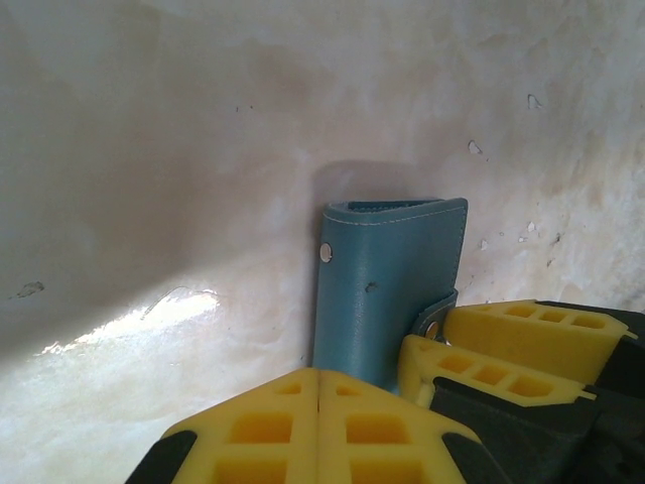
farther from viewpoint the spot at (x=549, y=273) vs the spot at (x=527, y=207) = spot at (x=549, y=273)
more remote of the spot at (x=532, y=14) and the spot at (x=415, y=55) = spot at (x=532, y=14)
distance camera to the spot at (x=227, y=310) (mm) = 132
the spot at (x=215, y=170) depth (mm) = 118
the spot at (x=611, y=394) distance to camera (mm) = 100
